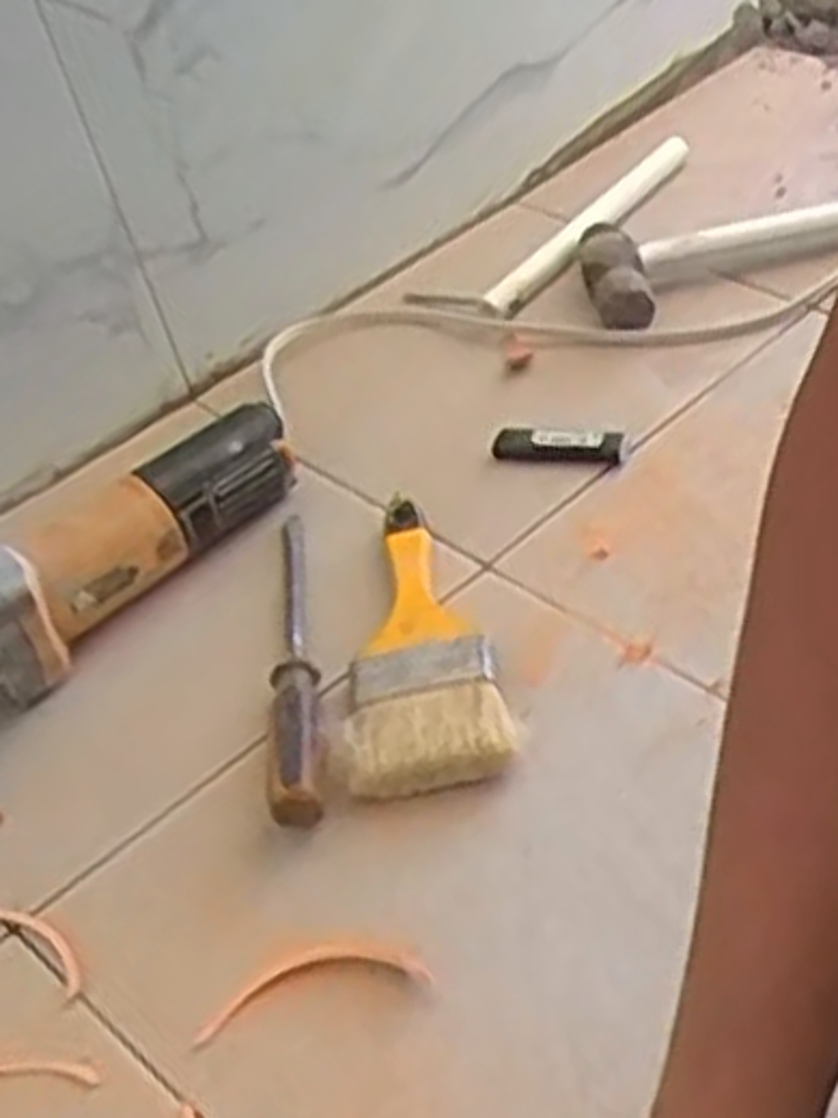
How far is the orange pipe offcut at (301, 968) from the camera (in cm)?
62.9
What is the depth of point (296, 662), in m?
0.741
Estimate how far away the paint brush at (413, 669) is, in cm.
75.2
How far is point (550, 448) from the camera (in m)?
0.860
